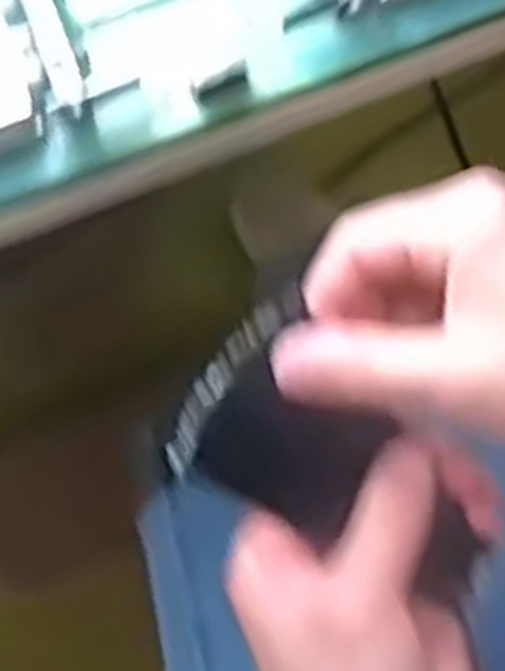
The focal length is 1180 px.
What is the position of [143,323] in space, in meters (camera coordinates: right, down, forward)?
(-0.102, -0.012, 1.111)

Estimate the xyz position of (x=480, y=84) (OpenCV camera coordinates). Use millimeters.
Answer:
(212, -235, 1087)

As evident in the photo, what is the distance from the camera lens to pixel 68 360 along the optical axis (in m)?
1.091

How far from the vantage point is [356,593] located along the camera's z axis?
1.110ft

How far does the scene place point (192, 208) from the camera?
1.106m

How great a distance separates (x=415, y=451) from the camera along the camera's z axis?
0.341 meters

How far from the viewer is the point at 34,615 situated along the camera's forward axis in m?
1.119

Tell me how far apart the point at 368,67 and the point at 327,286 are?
66 mm

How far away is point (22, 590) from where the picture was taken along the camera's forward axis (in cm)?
109.8

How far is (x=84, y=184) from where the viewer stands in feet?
1.121

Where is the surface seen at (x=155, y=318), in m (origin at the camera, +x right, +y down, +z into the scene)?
(-0.091, -0.017, 1.113)

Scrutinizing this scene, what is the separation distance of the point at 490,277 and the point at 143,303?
0.814 m

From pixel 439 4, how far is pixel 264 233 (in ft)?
2.282

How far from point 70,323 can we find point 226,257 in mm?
159

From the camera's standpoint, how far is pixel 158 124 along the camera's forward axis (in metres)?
0.335

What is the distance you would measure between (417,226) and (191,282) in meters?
0.801

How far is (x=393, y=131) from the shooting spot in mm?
1087
